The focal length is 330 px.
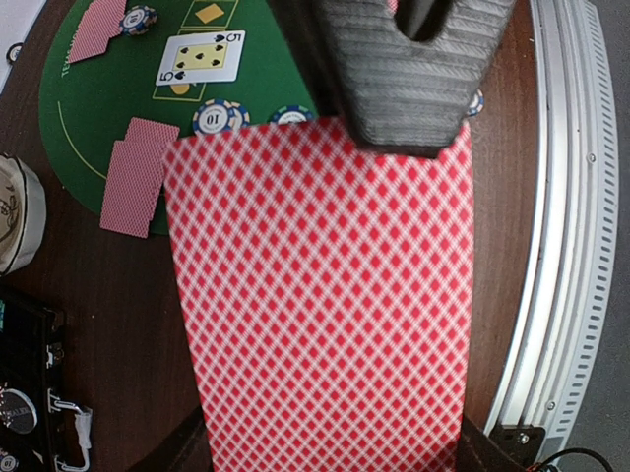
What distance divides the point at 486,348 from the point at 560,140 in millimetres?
233

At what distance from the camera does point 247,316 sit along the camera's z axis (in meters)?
0.067

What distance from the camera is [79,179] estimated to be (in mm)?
279

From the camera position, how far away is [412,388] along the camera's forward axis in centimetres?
6.6

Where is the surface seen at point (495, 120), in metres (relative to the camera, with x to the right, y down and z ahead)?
(0.171, -0.125, 0.283)

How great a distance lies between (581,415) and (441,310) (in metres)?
0.389

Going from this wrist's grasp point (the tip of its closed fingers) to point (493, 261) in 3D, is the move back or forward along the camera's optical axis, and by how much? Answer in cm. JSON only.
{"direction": "forward", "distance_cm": 18.6}

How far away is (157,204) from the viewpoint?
0.909 ft

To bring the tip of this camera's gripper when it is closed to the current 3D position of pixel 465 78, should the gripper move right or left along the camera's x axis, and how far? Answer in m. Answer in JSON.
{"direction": "right", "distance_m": 0.018}

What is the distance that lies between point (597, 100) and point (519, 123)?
14.3cm

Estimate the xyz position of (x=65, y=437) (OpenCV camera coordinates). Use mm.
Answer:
(-312, 231, 270)

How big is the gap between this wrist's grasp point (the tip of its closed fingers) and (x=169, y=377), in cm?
24.5

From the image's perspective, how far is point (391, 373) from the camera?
2.59 inches

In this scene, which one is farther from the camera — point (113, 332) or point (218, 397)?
point (113, 332)

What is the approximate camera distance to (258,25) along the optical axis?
0.930 feet

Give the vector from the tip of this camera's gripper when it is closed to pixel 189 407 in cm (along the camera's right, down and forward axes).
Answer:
(-12.9, 10.2, 18.1)

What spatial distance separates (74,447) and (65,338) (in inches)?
5.70

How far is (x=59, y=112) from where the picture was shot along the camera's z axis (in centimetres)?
28.1

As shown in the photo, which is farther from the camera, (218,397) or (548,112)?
(548,112)

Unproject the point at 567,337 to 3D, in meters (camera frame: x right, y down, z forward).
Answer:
(0.255, 0.096, 0.272)

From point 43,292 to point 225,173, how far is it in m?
0.371

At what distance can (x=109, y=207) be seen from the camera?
0.904 feet

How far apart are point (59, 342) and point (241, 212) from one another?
13.92 inches

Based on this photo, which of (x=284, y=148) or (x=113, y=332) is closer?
(x=284, y=148)

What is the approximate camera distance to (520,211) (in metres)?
0.280
